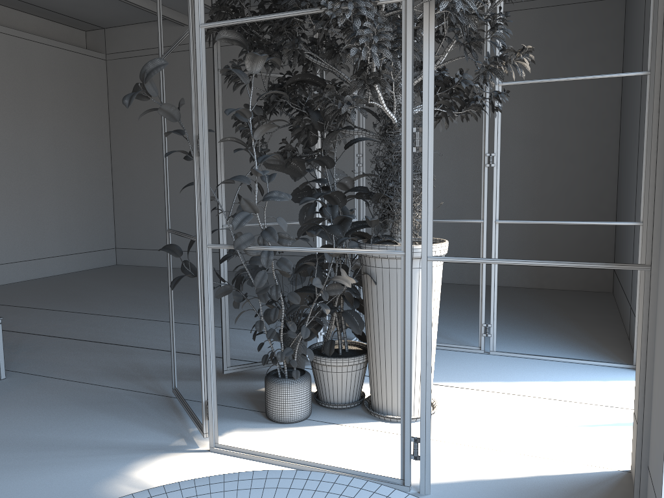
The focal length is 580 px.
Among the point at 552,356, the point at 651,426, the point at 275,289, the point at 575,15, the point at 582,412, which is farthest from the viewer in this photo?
the point at 575,15

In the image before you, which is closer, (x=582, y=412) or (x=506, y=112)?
(x=582, y=412)

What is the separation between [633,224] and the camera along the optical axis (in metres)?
4.39

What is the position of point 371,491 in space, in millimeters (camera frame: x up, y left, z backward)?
(-847, -139, -2011)

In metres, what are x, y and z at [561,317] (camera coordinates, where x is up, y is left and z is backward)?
(-0.74, -2.49, -6.25)

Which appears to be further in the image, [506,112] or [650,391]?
[506,112]

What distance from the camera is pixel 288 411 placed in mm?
3495

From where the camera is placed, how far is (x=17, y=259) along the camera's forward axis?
352 inches

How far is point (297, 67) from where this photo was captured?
9050 mm

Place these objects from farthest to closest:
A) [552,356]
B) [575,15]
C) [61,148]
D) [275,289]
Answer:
[61,148] → [575,15] → [552,356] → [275,289]

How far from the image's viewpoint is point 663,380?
2.00 meters

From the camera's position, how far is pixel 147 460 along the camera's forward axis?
3.06m

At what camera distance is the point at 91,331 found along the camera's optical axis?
585cm

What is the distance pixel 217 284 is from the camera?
336 inches

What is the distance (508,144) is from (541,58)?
1182mm

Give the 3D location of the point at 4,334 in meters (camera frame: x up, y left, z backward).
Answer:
(-0.85, 3.27, -5.75)

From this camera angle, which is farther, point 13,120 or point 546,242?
point 13,120

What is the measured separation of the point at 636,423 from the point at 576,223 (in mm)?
2136

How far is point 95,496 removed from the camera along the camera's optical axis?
2.71 meters

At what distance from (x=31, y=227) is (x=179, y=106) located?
7074mm

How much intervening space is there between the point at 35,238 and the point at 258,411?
7108 mm

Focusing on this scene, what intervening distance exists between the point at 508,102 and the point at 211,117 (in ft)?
15.9

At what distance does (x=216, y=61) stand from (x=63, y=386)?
2.60 meters
